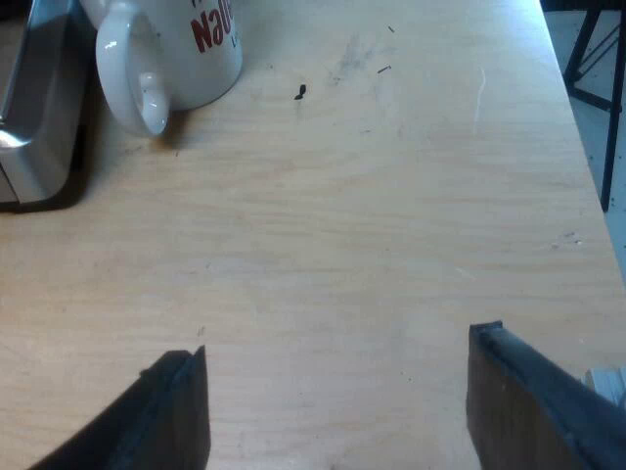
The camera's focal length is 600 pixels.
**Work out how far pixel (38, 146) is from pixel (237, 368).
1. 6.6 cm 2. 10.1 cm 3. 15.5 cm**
3

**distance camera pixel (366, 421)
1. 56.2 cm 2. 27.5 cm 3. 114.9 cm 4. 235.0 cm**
2

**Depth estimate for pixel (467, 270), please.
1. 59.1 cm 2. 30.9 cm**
2

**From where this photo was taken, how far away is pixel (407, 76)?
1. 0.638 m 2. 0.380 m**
2

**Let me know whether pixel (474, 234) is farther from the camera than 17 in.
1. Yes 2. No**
2

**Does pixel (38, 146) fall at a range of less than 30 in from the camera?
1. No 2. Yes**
2

